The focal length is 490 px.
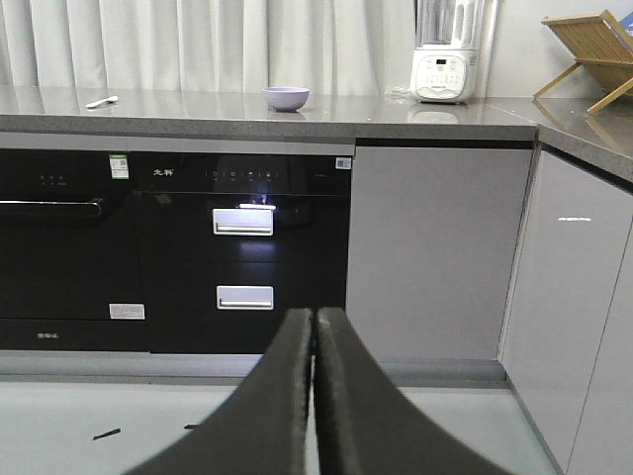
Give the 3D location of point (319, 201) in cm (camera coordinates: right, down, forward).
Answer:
(0.9, -5.7, 132.2)

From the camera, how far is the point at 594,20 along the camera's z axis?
1.334 metres

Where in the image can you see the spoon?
(102,102)

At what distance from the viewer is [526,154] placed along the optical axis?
126.7 cm

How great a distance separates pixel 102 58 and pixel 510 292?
159.8cm

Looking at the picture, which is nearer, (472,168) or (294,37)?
(472,168)

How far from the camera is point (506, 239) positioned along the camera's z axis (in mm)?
1353

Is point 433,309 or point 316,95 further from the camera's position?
point 316,95

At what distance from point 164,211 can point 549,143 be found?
991 millimetres

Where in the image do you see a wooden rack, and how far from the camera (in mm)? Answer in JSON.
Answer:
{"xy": [588, 45], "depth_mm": 1510}

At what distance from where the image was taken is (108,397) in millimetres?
1472

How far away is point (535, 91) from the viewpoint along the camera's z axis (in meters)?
1.812

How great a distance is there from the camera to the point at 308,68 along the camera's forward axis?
1.794 metres

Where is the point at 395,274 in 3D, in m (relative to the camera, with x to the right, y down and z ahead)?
(0.224, 0.149, 1.398)

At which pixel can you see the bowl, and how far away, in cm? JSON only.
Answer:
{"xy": [285, 97], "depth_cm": 132.3}

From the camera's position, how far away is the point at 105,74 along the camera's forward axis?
1.814 meters

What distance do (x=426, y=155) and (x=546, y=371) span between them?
0.595 metres

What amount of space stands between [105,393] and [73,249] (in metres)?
0.458

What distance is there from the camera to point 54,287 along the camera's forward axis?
1.406 metres

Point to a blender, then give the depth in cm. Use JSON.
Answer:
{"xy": [450, 50], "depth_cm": 151.6}

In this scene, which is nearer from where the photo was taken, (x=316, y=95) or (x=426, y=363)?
(x=426, y=363)
